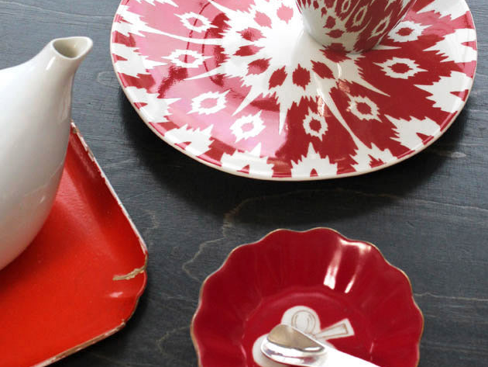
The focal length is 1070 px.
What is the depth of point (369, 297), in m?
0.523
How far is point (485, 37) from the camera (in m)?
0.646
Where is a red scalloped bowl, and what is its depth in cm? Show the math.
Pixel: (316, 307)
Endpoints: (197, 351), (414, 300)
Size in pixels = sqrt((414 - 197)**2 + (351 - 300)**2) = 223 px
True size ~ 10.6 cm
Distance from the camera = focal length * true size / size in pixels = 1070 * 10.6 / 223 = 50.9 cm
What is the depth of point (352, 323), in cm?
51.9
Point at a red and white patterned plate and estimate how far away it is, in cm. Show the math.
Pixel: (275, 71)
Endpoints: (114, 28), (464, 102)
Size in pixels = sqrt((464 - 114)**2 + (102 - 28)**2) = 358 px
True size ~ 20.2 cm
Distance from the camera = focal length * true size / size in pixels = 1070 * 20.2 / 358 = 60.4 cm
